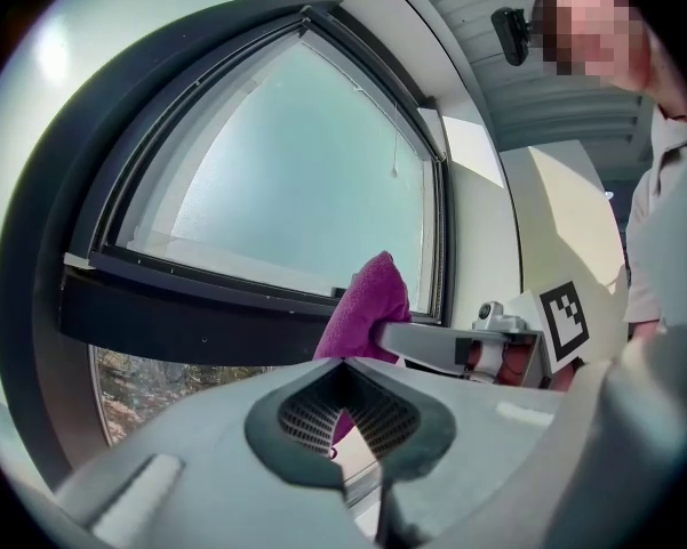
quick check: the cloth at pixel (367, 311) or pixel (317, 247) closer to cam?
The cloth at pixel (367, 311), by the look of it.

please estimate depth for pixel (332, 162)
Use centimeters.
The depth is 35.7 cm.

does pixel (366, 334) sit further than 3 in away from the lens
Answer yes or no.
Yes

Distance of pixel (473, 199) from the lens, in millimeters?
It's 621 mm away.

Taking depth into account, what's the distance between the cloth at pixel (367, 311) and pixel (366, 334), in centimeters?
My estimate is 1.9 cm.

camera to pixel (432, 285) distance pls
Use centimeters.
61.8 cm from the camera.

